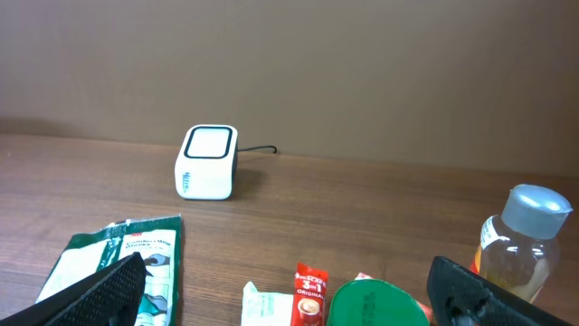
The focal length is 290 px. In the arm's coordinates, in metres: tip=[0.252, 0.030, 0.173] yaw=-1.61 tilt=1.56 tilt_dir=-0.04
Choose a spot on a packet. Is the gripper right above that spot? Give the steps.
Packet: at (149, 236)
Going straight down, the gripper lands: below the image
Gap right in the image ≈ -0.163 m
Gap up in the image ≈ 0.212 m
Image right, in the arm's axes = (cos(yaw), sin(yaw)) = (cos(-1.61), sin(-1.61)) = (-0.039, -0.999)
Image up, in the arm's axes = (-sin(yaw), cos(yaw)) = (0.999, -0.039)
Move = gap right × image right + gap up × image up = -0.163 × (-0.039, -0.999) + 0.212 × (0.999, -0.039) = (0.218, 0.155) m
Target = tip + move = (0.252, 0.030) + (0.218, 0.155) = (0.470, 0.185) m
Length of the move = √(0.218² + 0.155²) = 0.267 m
Lined up (within 0.02 m)? 0.267 ≥ 0.02, so no
